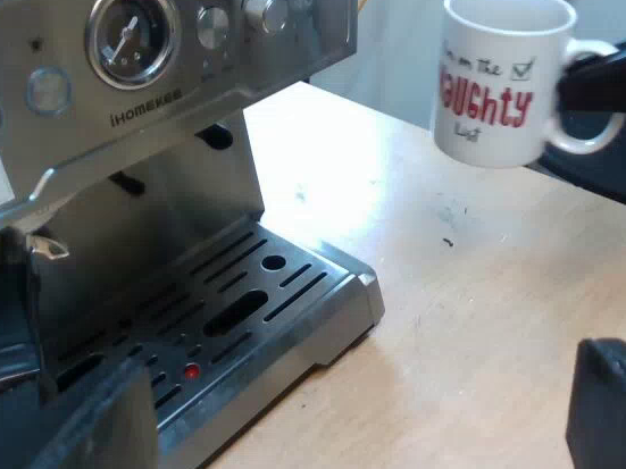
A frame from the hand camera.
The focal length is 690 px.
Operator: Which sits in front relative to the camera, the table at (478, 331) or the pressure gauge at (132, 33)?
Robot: pressure gauge
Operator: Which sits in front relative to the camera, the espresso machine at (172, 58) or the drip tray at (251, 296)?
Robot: espresso machine
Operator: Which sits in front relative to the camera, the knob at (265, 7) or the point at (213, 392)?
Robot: knob at (265, 7)
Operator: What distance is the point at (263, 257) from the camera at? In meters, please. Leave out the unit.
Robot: 0.527
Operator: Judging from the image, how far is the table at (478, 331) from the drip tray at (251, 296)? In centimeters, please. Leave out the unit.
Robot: 18.4
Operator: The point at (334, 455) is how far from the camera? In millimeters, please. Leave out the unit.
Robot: 454
